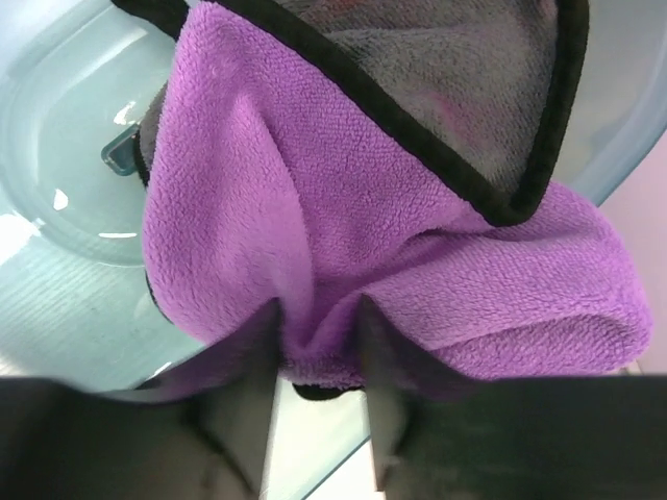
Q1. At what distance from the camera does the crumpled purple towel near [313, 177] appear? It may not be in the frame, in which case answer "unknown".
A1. 0.144 metres

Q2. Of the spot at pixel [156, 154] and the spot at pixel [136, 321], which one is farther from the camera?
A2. the spot at pixel [136, 321]

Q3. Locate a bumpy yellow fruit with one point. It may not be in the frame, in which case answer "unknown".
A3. unknown

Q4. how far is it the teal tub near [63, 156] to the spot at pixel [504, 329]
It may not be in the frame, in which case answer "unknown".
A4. 0.180 metres

